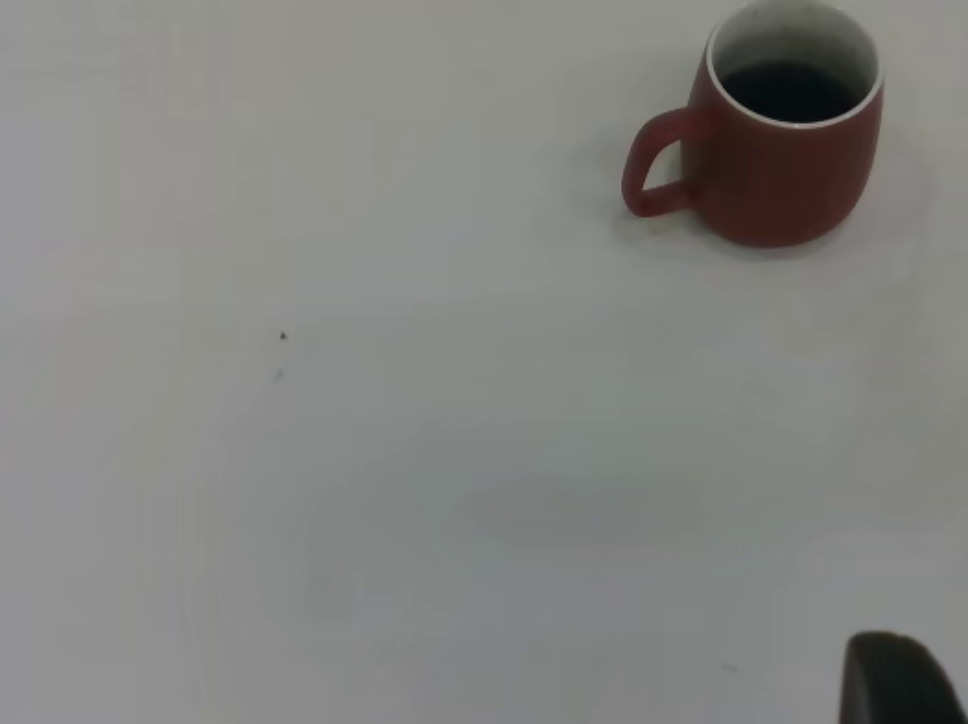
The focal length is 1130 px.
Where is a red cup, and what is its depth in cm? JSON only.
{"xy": [782, 139], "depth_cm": 48.6}
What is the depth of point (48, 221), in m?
0.567
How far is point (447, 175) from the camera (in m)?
0.578
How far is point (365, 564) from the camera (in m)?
0.490
